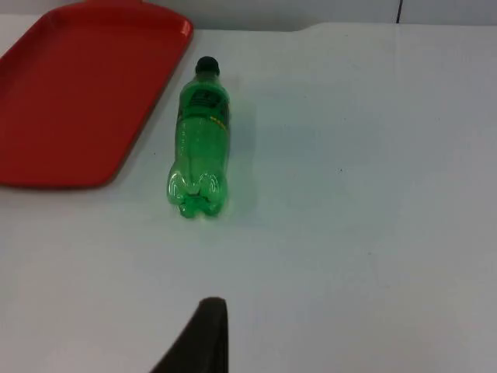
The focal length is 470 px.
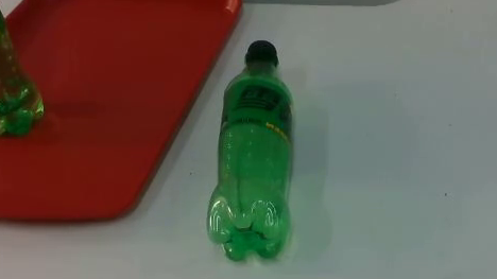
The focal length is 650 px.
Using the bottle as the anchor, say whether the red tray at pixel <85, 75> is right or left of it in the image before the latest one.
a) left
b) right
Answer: a)
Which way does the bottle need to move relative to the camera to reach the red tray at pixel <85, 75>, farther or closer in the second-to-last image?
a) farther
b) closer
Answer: a)
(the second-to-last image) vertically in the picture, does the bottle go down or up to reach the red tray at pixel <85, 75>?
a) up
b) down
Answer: a)
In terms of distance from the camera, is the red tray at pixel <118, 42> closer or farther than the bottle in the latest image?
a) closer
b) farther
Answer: b)
